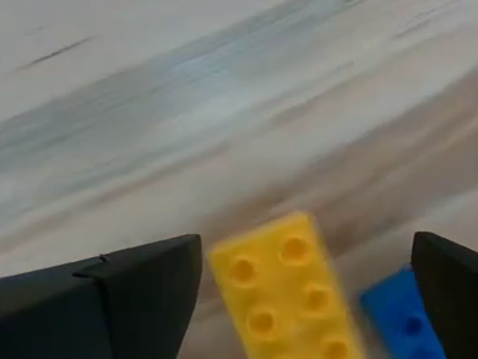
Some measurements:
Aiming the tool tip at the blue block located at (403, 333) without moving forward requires 36 millimetres right and 41 millimetres down.
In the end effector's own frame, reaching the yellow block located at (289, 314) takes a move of 5 millimetres left, 22 millimetres down and 2 millimetres forward.
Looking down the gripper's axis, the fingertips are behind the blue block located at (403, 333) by 14 millimetres.
